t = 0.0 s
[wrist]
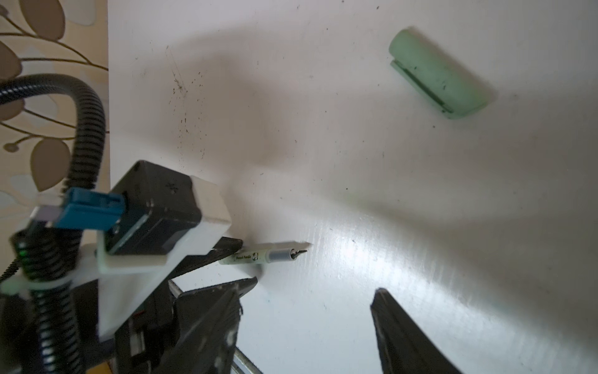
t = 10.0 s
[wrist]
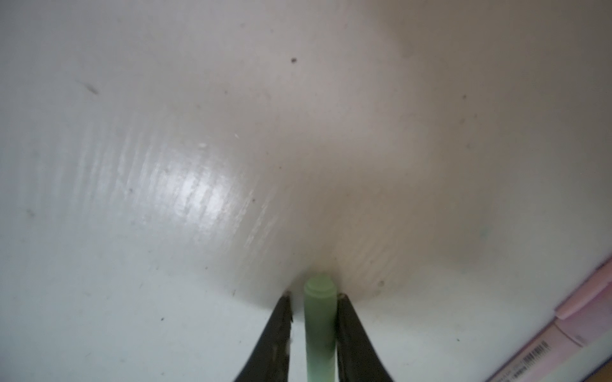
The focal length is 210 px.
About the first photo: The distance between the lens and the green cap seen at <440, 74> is 106 mm.
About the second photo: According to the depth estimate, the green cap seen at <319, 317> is 86 mm from the camera.
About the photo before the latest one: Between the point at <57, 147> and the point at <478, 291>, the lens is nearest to the point at <478, 291>.
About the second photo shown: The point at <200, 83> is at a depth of 62 mm.
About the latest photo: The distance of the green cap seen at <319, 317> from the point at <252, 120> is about 74 mm.
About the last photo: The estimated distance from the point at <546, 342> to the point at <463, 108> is 138 mm.
